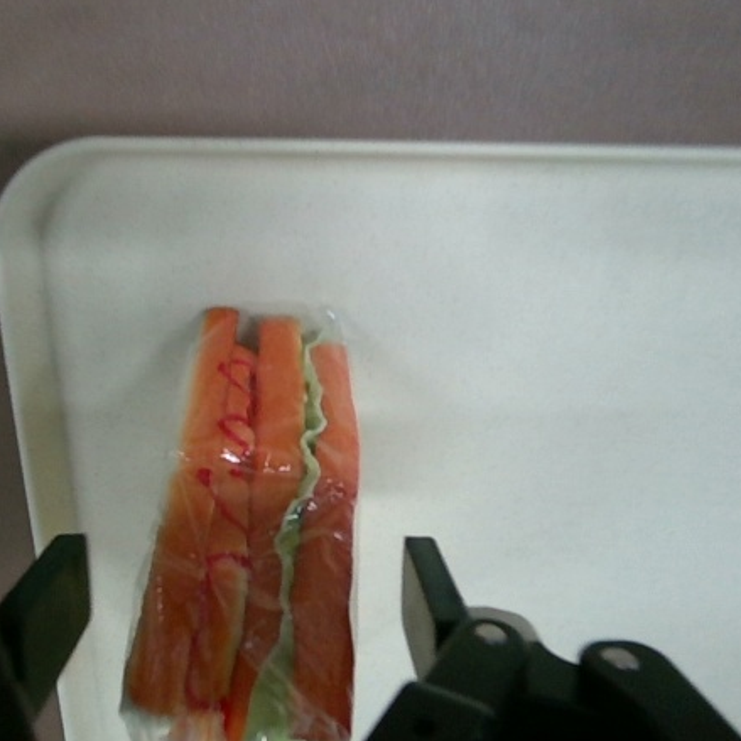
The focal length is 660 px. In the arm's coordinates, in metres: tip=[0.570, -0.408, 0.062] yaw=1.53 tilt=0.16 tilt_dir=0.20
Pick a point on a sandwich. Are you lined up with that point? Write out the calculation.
Sandwich: pixel (250, 522)
Spot straight below the gripper: (249, 556)
Gap right in the picture ≈ 0.001 m
Gap up in the picture ≈ 0.018 m
Picture right, in the arm's axes = (cos(yaw), sin(yaw)) = (cos(1.53), sin(1.53)) = (0.041, 0.999)
Picture up, in the arm's axes = (-sin(yaw), cos(yaw)) = (-0.999, 0.041)
Move = gap right · picture right + gap up · picture up = 0.001 · (0.041, 0.999) + 0.018 · (-0.999, 0.041) = (-0.018, 0.002) m
New position = tip + move = (0.570, -0.408) + (-0.018, 0.002) = (0.552, -0.406) m
Distance to move = √((-0.018)² + 0.002²) = 0.018 m
Lined up (within 0.02 m)? 0.018 < 0.02, so yes
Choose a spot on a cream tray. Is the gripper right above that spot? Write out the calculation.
Cream tray: pixel (564, 356)
Spot straight below the gripper: (249, 556)
Gap right in the picture ≈ 0.103 m
Gap up in the picture ≈ 0.029 m
Picture right, in the arm's axes = (cos(yaw), sin(yaw)) = (cos(1.53), sin(1.53)) = (0.041, 0.999)
Picture up, in the arm's axes = (-sin(yaw), cos(yaw)) = (-0.999, 0.041)
Move = gap right · picture right + gap up · picture up = 0.103 · (0.041, 0.999) + 0.029 · (-0.999, 0.041) = (-0.025, 0.104) m
New position = tip + move = (0.570, -0.408) + (-0.025, 0.104) = (0.545, -0.304) m
Distance to move = √((-0.025)² + 0.104²) = 0.107 m
Lined up (within 0.02 m)? 0.107 ≥ 0.02, so no
